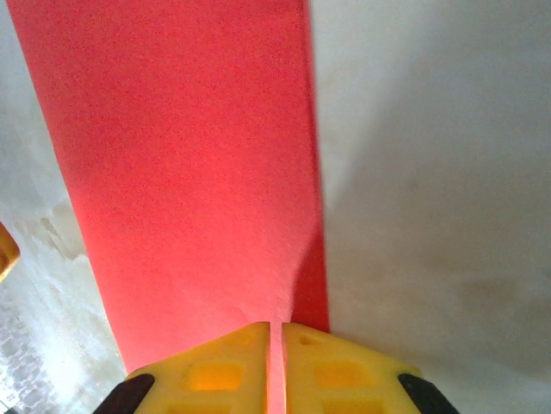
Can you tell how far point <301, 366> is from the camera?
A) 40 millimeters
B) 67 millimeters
B)
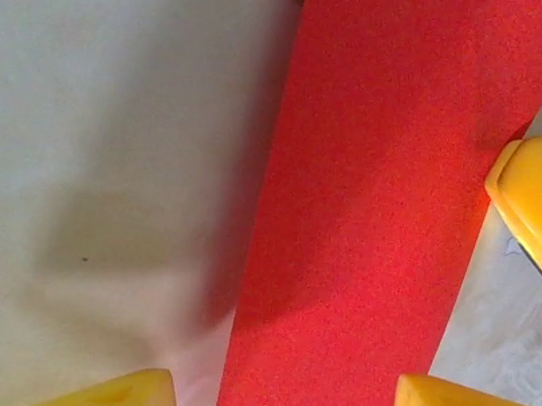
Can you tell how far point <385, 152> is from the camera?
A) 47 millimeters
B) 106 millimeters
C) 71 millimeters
B)
